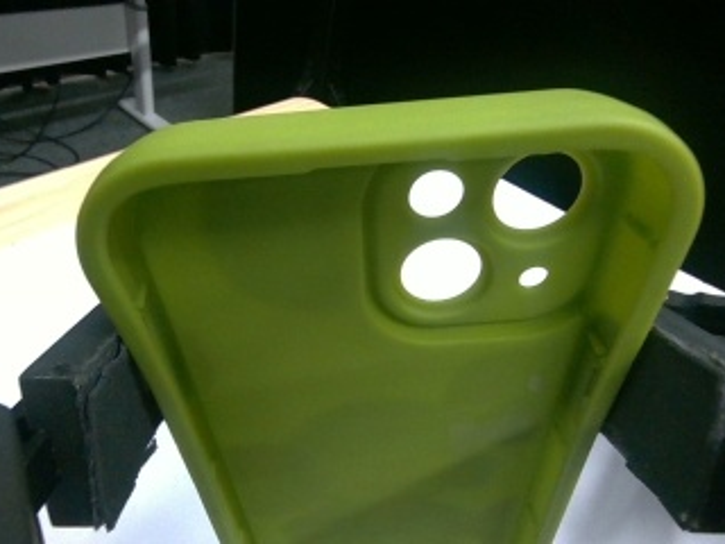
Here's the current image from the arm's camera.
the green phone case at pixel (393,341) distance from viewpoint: 8.1 cm
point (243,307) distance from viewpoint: 7.5 cm
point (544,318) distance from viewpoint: 8.3 cm
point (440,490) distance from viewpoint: 10.3 cm
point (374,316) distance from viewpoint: 7.9 cm
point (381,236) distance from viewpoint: 7.3 cm
